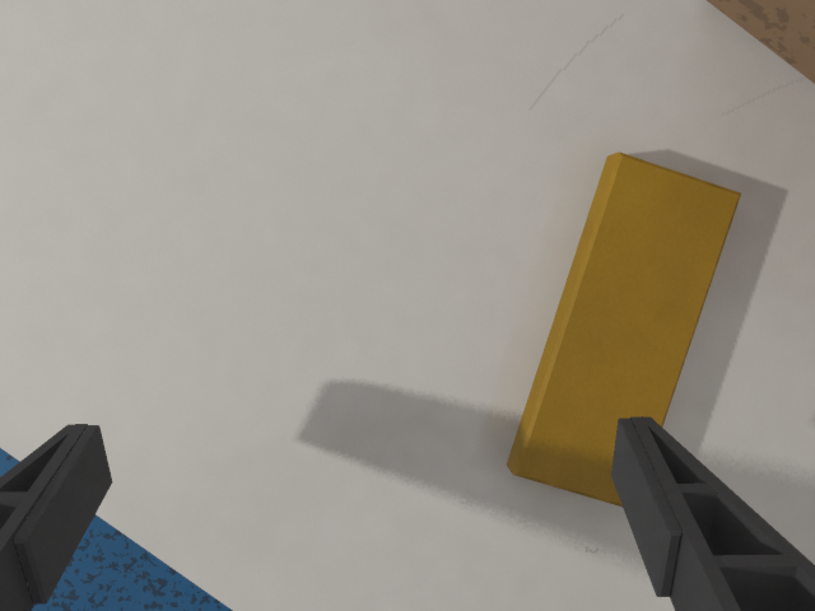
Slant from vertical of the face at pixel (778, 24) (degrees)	0 deg
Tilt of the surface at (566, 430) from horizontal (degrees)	0 deg
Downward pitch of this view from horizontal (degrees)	84 deg
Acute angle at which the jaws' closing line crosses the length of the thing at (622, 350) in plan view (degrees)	72 deg
